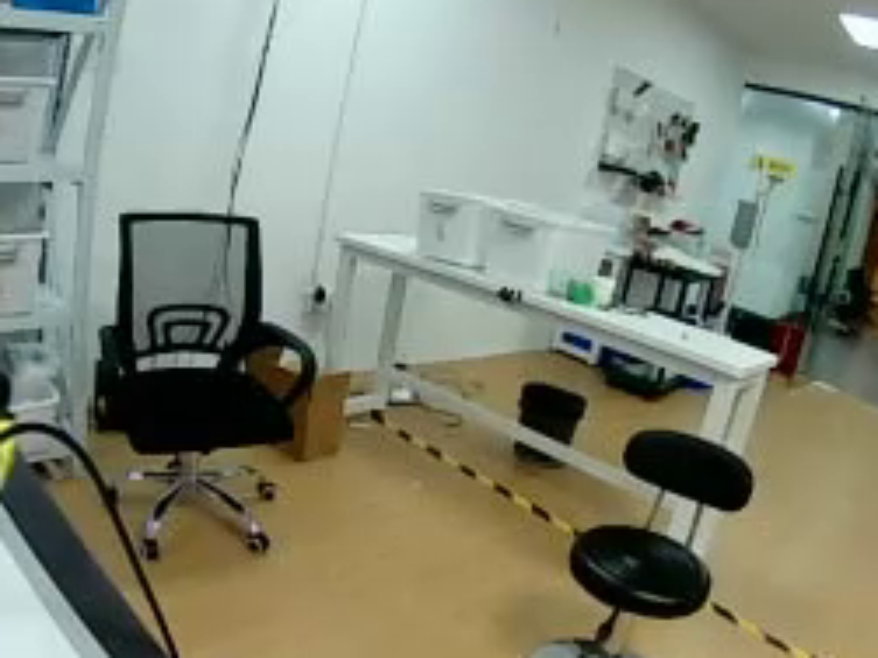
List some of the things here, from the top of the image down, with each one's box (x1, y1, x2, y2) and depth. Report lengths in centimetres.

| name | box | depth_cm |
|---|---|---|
| white storage box | [416, 189, 486, 270] | 238.1 |
| black office chair | [101, 214, 315, 560] | 199.2 |
| black trash bin | [514, 382, 588, 466] | 284.3 |

